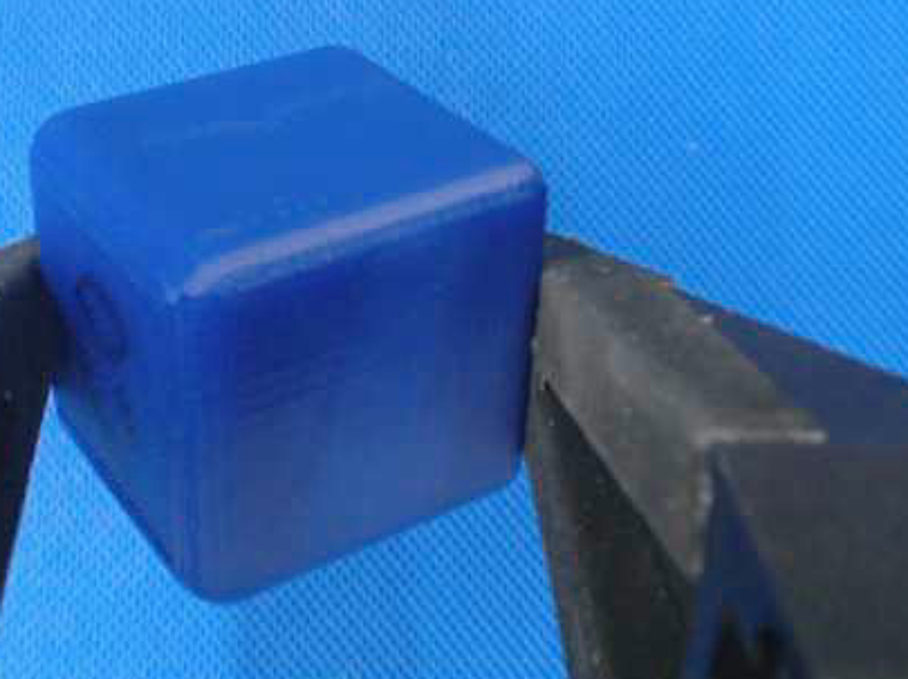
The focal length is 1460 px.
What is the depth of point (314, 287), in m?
0.123
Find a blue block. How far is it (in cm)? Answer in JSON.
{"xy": [288, 314], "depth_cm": 12.3}
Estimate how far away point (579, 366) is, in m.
0.124
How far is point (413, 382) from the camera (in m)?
0.135
